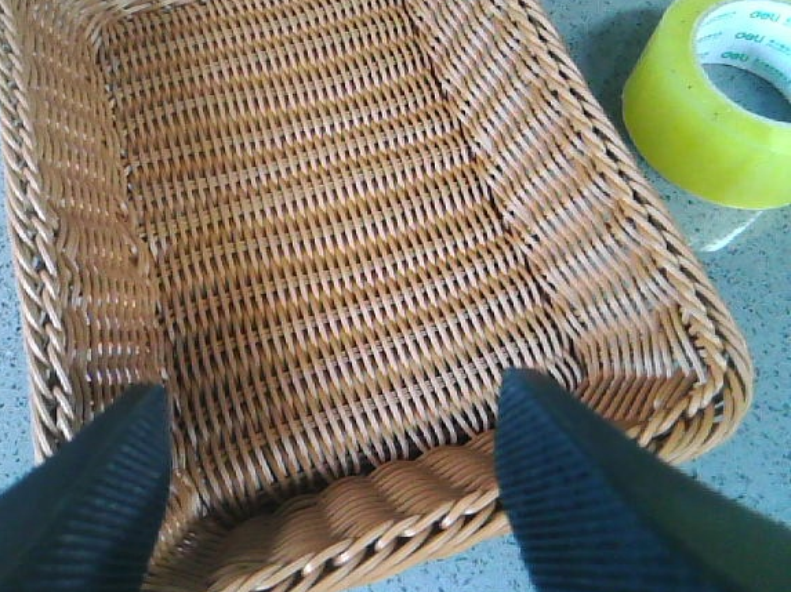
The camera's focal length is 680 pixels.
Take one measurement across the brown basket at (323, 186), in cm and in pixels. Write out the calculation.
Actual size ≈ 24.5 cm
Opposite edges: (20, 290), (667, 216)
Size in the image = √((667 − 20)² + (290 − 216)²) = 651 px
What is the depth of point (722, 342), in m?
0.242
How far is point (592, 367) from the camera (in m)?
0.285
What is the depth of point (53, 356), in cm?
23.7
